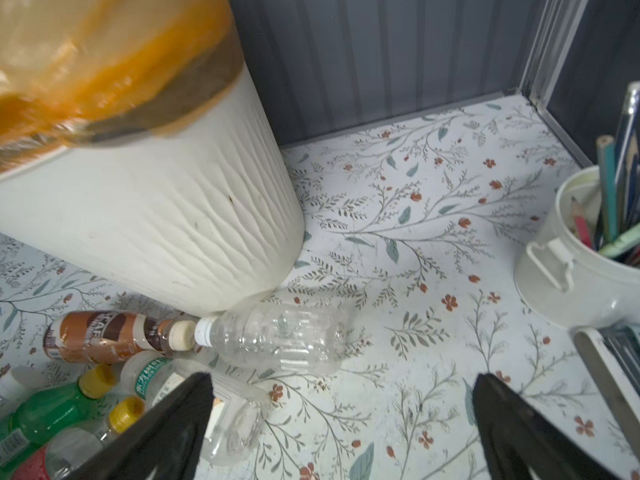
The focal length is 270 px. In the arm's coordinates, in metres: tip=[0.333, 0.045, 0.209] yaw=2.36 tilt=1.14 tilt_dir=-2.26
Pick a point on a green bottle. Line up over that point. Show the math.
Green bottle: pixel (54, 409)
Going straight down, the gripper lands at: (384, 429)
Error right in the image ≈ -0.335 m
Error up in the image ≈ 0.021 m
Image right, in the arm's axes = (cos(yaw), sin(yaw)) = (cos(2.36), sin(2.36)) = (-0.710, 0.704)
Image up, in the arm's axes = (-sin(yaw), cos(yaw)) = (-0.704, -0.710)
Move = error right × image right + error up × image up = -0.335 × (-0.710, 0.704) + 0.021 × (-0.704, -0.710) = (0.223, -0.251) m
New position = tip + move = (0.333, 0.045) + (0.223, -0.251) = (0.556, -0.206) m
Length of the move = √(0.223² + (-0.251)²) = 0.336 m
Lined up already (within 0.02 m)? 0.336 ≥ 0.02, so no
